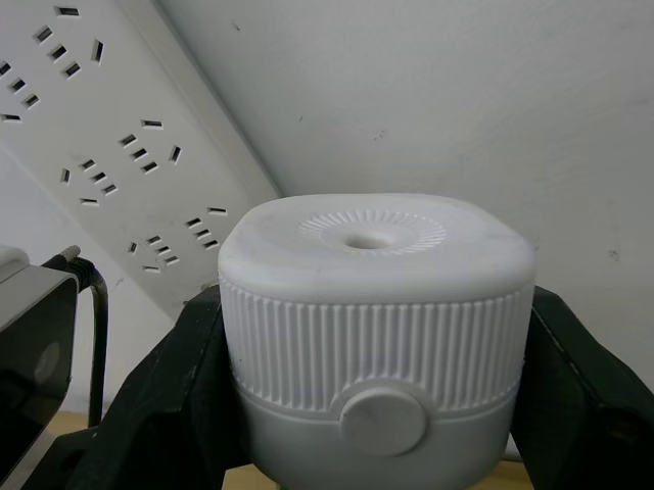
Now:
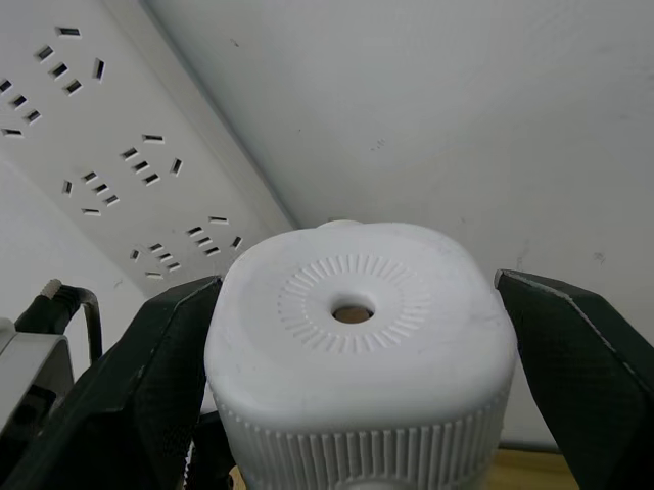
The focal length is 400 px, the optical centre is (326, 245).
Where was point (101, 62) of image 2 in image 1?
[100, 44]
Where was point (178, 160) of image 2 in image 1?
[177, 148]
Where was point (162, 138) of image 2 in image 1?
[161, 124]
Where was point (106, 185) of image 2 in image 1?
[104, 173]
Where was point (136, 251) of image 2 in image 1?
[134, 244]
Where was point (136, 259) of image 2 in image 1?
[134, 253]
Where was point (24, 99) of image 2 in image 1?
[22, 83]
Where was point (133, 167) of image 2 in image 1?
[131, 155]
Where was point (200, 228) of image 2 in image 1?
[199, 219]
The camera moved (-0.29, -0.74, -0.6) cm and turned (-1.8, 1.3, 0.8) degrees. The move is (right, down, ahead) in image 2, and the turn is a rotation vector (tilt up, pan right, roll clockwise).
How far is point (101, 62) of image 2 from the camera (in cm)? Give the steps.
In image 1: (100, 44)
Lens distortion: small
Without the rotation = (100, 44) rotated by (1.8, -1.3, -0.8) degrees = (81, 29)
Parallax in y = 29 − 62 = -33 px
Pixels from centre = 29 − 245 = -216 px
Depth = (focal length × move down − pixels from centre × move ahead) ÷ parallax = (400 × (-0.74) − (-216) × (-0.6)) ÷ (-33) = (-296 − 129.6) ÷ (-33) = -425.6 ÷ (-33) = 12.9 cm
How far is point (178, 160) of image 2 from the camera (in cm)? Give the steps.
In image 1: (177, 148)
Lens distortion: small
Without the rotation = (177, 148) rotated by (1.8, -1.3, -0.8) degrees = (164, 136)
Parallax in y = 136 − 160 = -24 px
Pixels from centre = 136 − 245 = -109 px
Depth = (focal length × move down − pixels from centre × move ahead) ÷ parallax = (400 × (-0.74) − (-109) × (-0.6)) ÷ (-24) = (-296 − 65.4) ÷ (-24) = -361.4 ÷ (-24) = 15.1 cm
